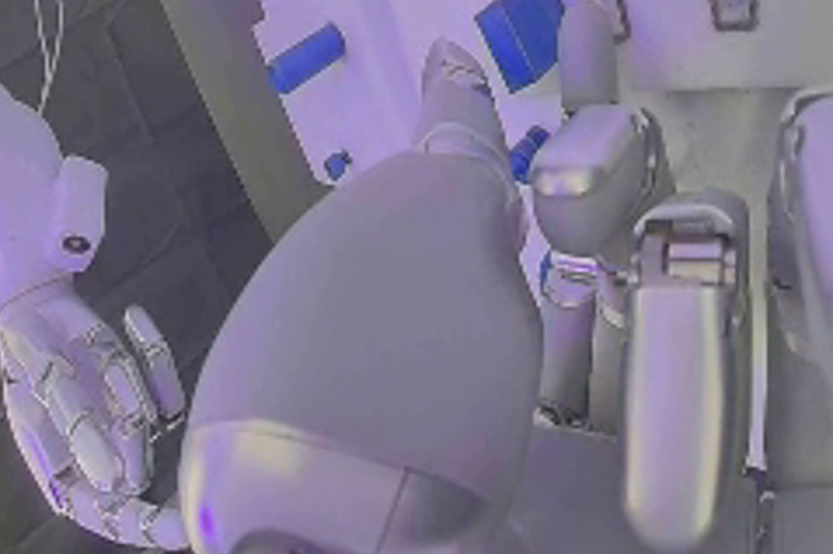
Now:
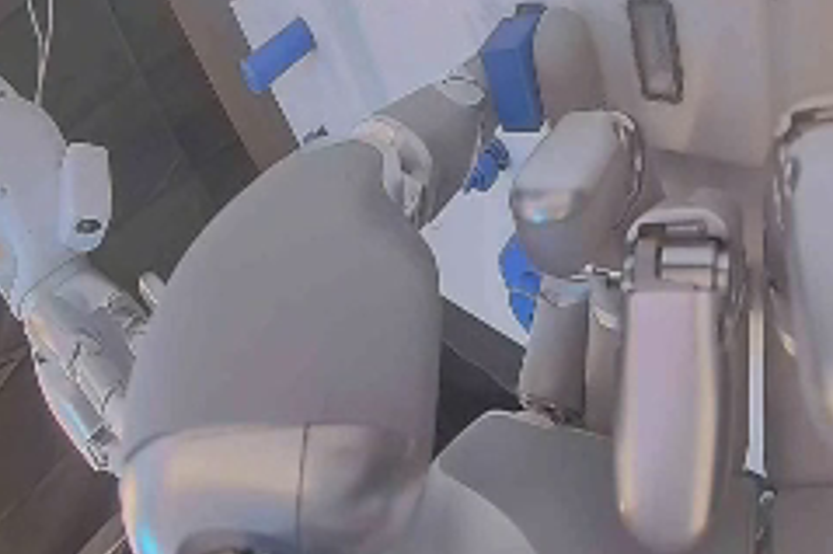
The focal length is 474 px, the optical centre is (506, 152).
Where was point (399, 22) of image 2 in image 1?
[441, 12]
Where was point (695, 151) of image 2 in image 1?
[768, 85]
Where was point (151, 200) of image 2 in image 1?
[153, 259]
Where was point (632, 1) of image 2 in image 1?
out of view
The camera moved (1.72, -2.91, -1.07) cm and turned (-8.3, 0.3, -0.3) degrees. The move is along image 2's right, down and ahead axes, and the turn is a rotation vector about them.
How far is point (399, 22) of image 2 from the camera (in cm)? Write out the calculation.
Same point in image 1: (441, 12)
Lens distortion: too large to triangulate
Depth ≈ 19.0 cm
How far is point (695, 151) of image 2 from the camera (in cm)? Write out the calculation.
Same point in image 1: (768, 85)
Lens distortion: too large to triangulate
Depth ≈ 11.8 cm
